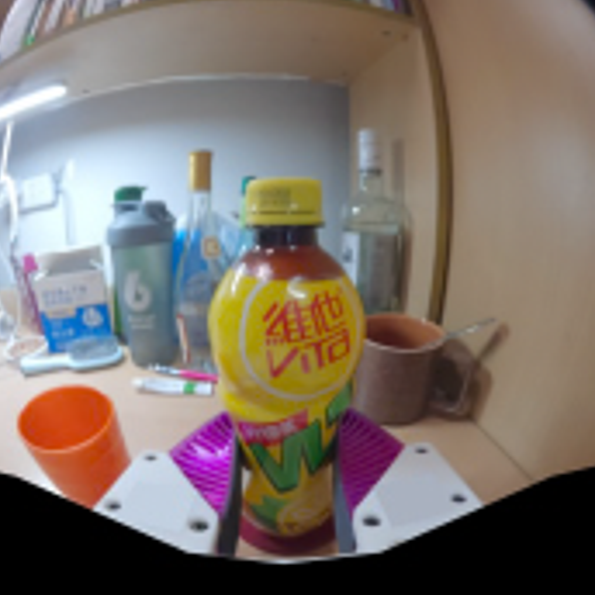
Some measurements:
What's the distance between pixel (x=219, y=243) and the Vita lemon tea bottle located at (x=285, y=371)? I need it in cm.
29.3cm
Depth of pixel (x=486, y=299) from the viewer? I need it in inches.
10.1in
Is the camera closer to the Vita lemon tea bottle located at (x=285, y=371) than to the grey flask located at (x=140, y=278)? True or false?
True
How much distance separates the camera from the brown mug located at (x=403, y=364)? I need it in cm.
25.2cm
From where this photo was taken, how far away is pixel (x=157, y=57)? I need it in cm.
32.4cm
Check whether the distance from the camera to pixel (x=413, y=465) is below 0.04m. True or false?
False
